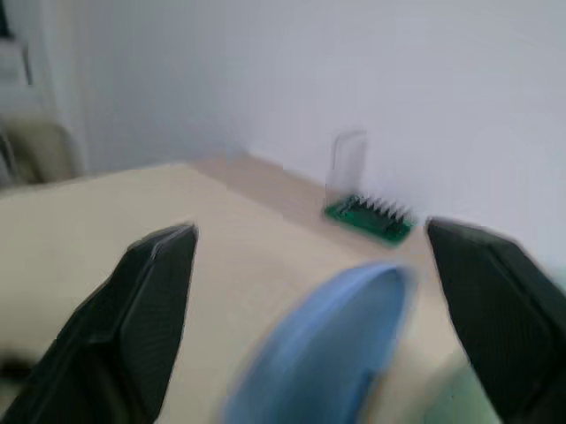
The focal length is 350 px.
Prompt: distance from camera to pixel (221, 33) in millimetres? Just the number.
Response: 827

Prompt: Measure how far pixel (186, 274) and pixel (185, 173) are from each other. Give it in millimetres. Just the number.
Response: 721

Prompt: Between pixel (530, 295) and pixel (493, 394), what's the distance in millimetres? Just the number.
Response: 25

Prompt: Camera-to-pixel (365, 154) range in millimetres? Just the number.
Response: 707

